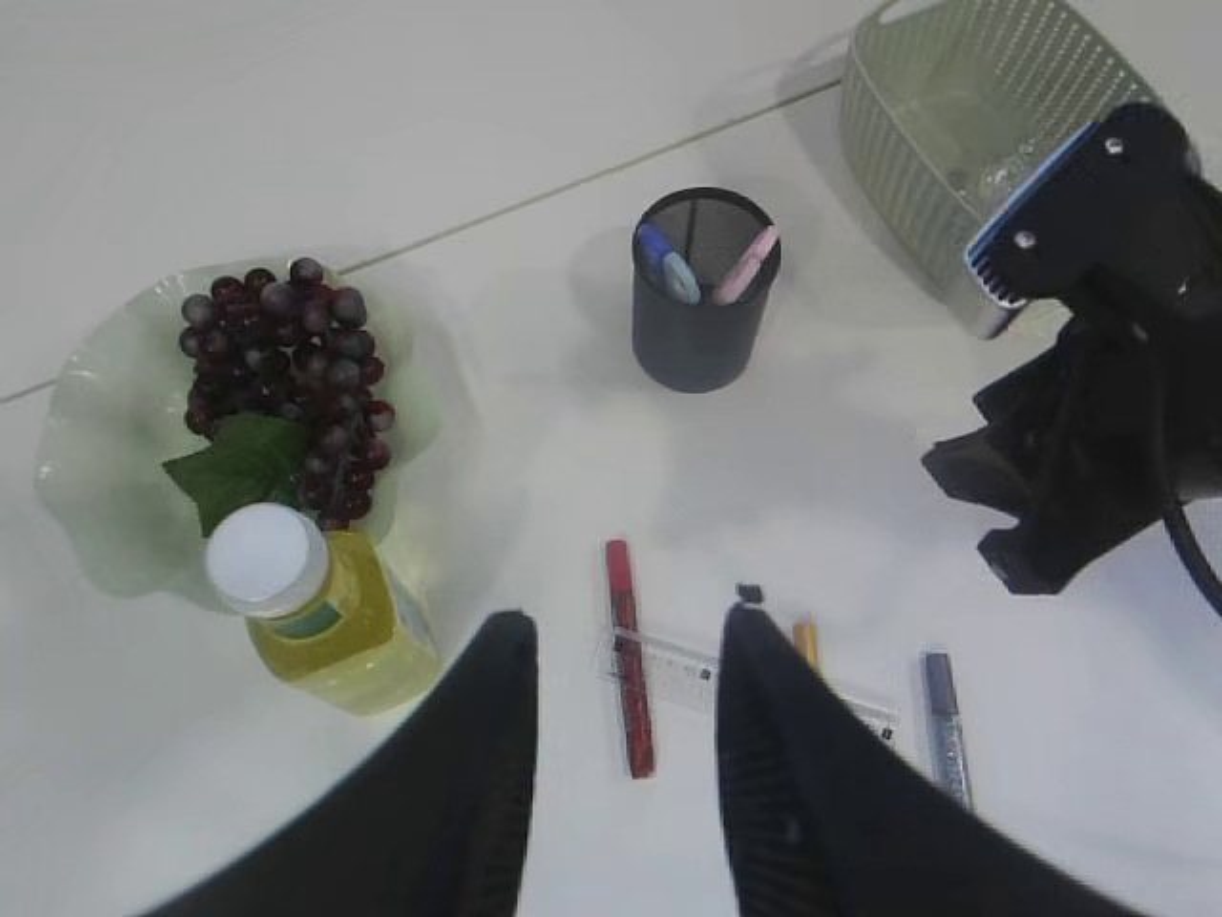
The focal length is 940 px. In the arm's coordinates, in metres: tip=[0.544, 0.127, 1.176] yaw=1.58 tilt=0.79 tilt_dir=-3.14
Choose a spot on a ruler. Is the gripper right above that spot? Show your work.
Ruler: pixel (680, 677)
Spot straight below the gripper: (614, 807)
Offset right in the picture ≈ 0.037 m
Offset up in the picture ≈ 0.067 m
Picture right, in the arm's axes = (cos(yaw), sin(yaw)) = (cos(1.58), sin(1.58)) = (-0.009, 1.000)
Picture up, in the arm's axes = (-sin(yaw), cos(yaw)) = (-1.000, -0.009)
Move = offset right × picture right + offset up × picture up = 0.037 × (-0.009, 1.000) + 0.067 × (-1.000, -0.009) = (-0.067, 0.036) m
Target = tip + move = (0.544, 0.127) + (-0.067, 0.036) = (0.477, 0.163) m
Length of the move = √((-0.067)² + 0.036²) = 0.076 m
Lined up (within 0.02 m)? 0.076 ≥ 0.02, so no
